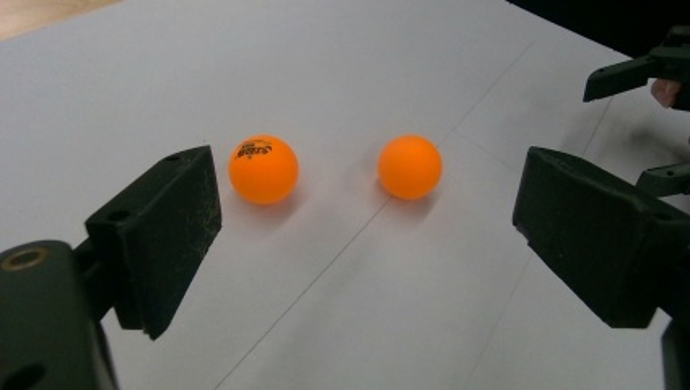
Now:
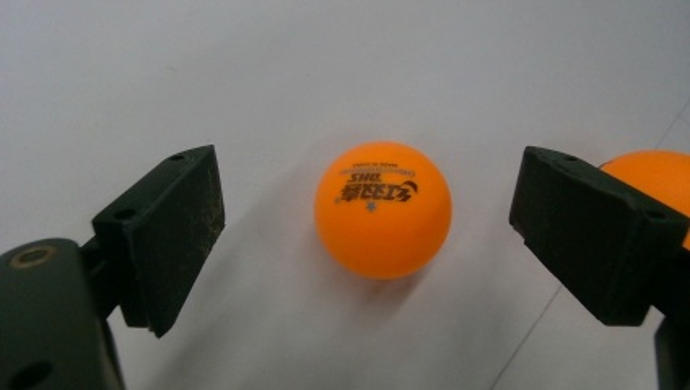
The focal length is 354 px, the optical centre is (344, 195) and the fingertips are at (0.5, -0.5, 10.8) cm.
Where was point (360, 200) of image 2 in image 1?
[245, 155]
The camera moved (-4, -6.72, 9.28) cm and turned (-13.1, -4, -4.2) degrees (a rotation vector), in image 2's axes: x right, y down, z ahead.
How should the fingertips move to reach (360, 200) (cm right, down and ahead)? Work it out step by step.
In image 1: (245, 155)
Lens distortion: small
With the camera's turn undone = (245, 155) rotated by (13.1, 4, 4.2) degrees = (273, 64)
Parallax in y = 64 - 200 = -136 px
Pixels from centre = 64 - 195 = -131 px
Depth = (focal length · move down - pixels from centre · move ahead) / parallax = (354 · (-6.72) - (-131) · 9.28) / (-136) = (-2378.88 - (-1215.68)) / (-136) = -1163.2 / (-136) = 8.6 cm
Right of the camera = (x - centre x) · depth / focal length = (360 - 344) · 8.6 / 354 = 0.4 cm
Down from the camera = (y - centre y) · depth / focal length = (200 - 195) · 8.6 / 354 = 0.1 cm
From the fingertips = (right, down, depth) - fingertips = (0.4, 0.1, 8.6) - (0.5, -0.5, 10.8) = (-0.1, 0.6, -2.2) cm
Is that point where the fingertips would close? yes
